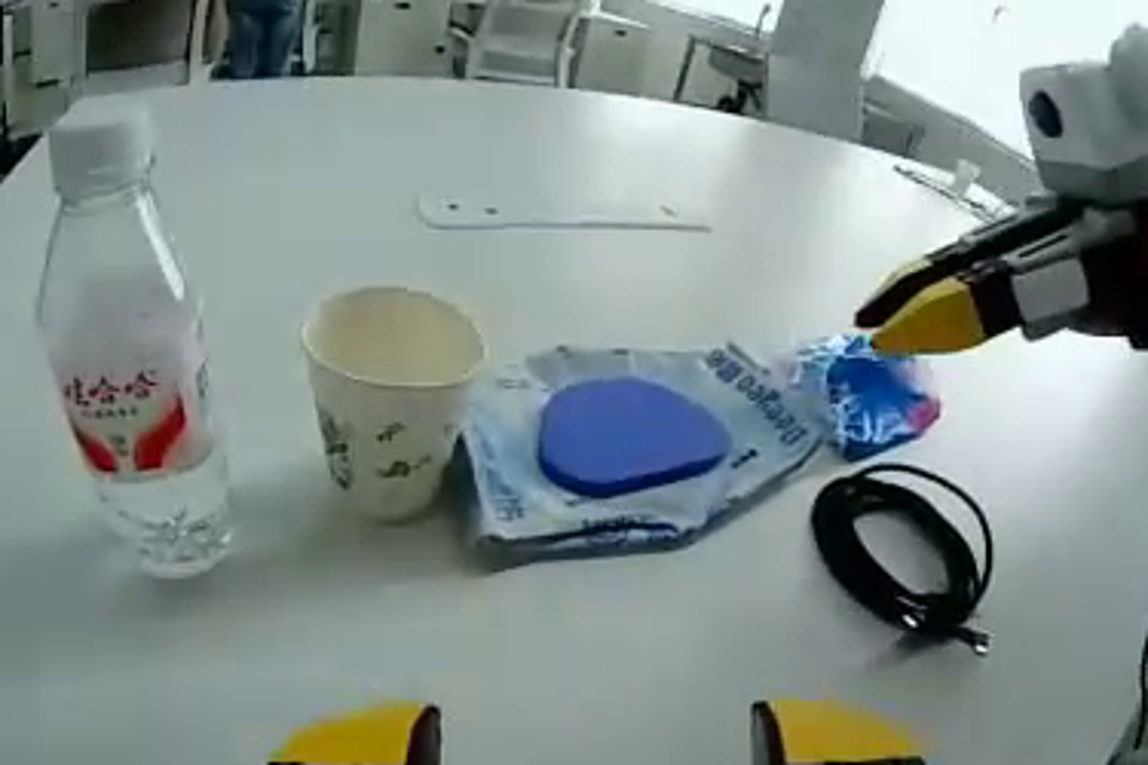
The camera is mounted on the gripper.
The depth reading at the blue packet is 42.6 centimetres.
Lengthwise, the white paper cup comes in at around 9.6 centimetres.
